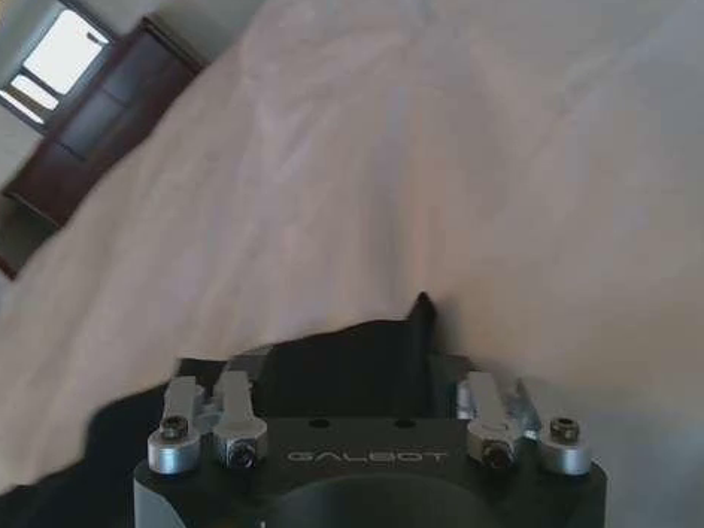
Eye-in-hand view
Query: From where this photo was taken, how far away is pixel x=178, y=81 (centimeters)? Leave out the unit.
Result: 274.1
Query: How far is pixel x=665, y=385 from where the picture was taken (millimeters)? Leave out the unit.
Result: 140
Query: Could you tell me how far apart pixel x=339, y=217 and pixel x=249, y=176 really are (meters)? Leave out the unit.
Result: 0.220
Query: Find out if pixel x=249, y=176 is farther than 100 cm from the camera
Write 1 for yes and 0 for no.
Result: 0
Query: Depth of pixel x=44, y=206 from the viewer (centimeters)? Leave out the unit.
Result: 284.5
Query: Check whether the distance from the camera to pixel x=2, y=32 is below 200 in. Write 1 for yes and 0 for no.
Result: 1
